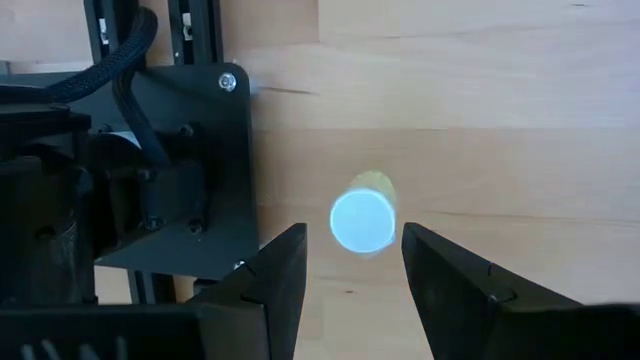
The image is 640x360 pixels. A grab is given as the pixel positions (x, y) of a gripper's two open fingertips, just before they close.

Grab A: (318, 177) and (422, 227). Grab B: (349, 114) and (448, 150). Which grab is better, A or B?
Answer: A

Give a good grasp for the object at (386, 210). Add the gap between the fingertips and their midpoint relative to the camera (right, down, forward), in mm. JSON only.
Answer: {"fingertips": [[324, 183], [415, 221]], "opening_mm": 48, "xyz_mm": [22, 9, 159]}

